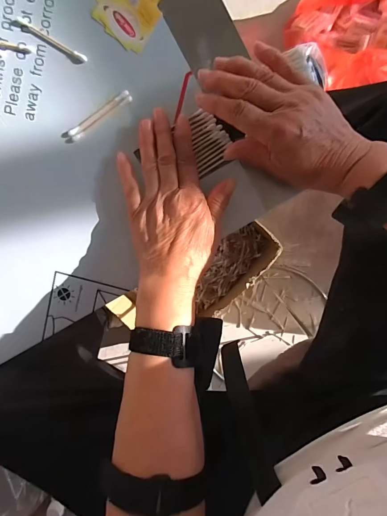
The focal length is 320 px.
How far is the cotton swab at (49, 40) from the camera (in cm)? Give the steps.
Opposite edges: (13, 20), (85, 63)
Actual size ≈ 8.1 cm
Apparent size = √((85 − 13)² + (63 − 20)²) = 84 px
Depth = focal length × actual size / apparent size = 320 × 8.1 / 84 = 30.9 cm
